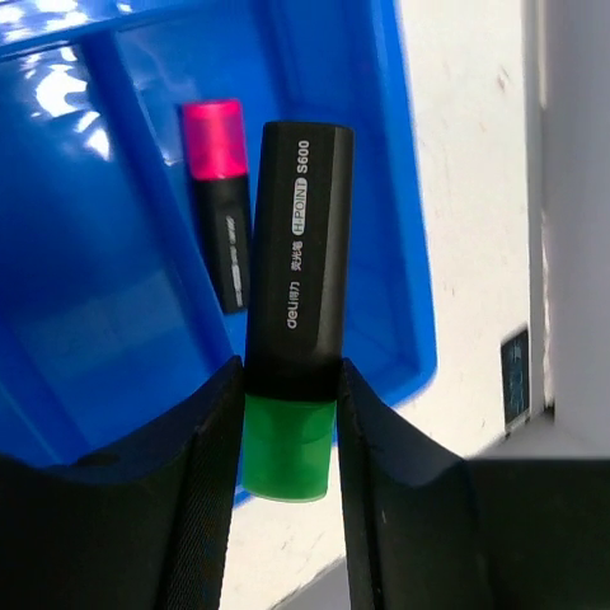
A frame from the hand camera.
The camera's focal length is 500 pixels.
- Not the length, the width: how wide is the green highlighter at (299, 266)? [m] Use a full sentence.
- The physical width of the green highlighter at (299, 266) comes out to 0.025 metres.
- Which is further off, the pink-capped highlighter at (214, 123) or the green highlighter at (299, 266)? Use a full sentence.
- Ranking the pink-capped highlighter at (214, 123) and the green highlighter at (299, 266) by depth, the farther comes out as the pink-capped highlighter.
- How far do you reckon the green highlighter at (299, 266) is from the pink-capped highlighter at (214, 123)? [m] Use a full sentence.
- The Euclidean distance from the green highlighter at (299, 266) to the pink-capped highlighter at (214, 123) measures 0.122 metres.
